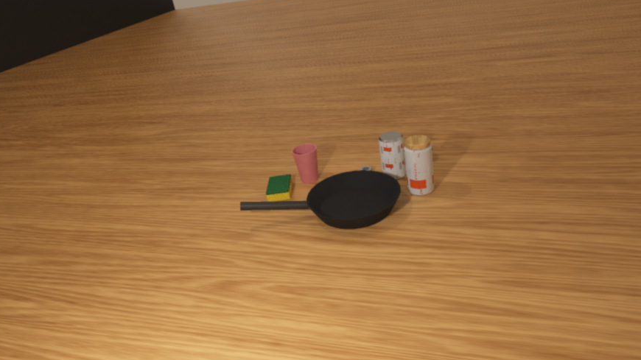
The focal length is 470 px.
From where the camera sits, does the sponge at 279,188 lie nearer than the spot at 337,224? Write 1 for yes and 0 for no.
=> 0
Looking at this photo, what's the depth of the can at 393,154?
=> 1.26 meters
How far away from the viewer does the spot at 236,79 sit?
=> 2.54 meters
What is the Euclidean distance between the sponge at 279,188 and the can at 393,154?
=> 0.33 meters
